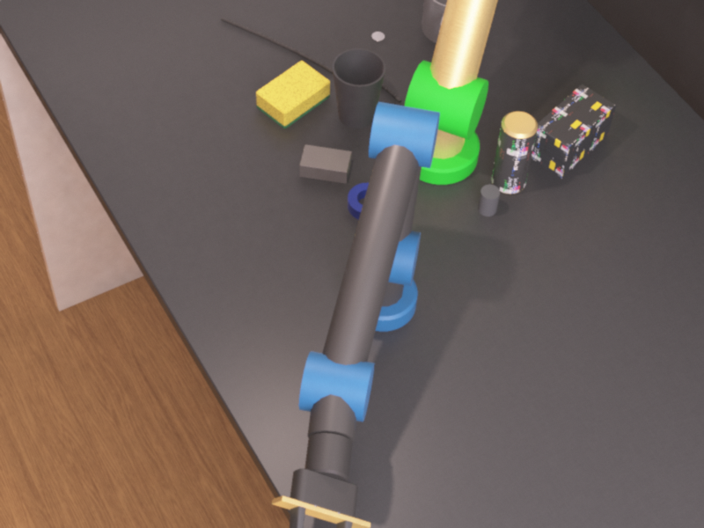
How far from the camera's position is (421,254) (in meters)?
1.95

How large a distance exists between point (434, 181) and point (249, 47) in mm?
413

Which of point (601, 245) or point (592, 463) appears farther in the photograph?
point (601, 245)

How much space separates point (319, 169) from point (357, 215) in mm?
96

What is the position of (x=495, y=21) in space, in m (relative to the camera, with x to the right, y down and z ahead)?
(0.244, -0.412, 2.252)

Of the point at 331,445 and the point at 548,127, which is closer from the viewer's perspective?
the point at 331,445

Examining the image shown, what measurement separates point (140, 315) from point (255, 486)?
500 mm

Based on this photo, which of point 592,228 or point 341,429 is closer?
point 341,429

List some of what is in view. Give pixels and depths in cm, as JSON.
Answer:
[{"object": "box", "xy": [572, 130], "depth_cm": 201.0}, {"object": "sponge", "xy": [293, 94], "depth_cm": 208.5}]

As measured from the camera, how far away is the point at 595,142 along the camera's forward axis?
6.795 feet

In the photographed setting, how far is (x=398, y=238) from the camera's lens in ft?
5.58

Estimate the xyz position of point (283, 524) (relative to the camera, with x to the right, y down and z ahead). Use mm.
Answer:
(-137, 523, 2670)

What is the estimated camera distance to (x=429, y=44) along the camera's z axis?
2.21 m

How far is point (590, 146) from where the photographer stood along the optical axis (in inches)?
81.23

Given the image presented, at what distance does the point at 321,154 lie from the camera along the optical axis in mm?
2024

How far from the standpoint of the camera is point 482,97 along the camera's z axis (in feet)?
6.42

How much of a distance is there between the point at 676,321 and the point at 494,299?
0.856 ft

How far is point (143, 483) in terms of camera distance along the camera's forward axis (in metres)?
2.71
